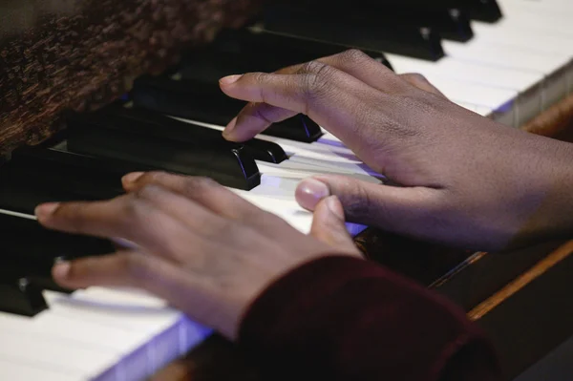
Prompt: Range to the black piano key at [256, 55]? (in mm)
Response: 669 millimeters

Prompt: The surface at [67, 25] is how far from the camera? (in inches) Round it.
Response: 24 inches

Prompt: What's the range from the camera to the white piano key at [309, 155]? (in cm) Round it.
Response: 59 centimeters

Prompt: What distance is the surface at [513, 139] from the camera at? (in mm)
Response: 572 millimeters

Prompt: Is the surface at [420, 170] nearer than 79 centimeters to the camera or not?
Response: yes

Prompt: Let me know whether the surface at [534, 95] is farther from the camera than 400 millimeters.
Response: yes

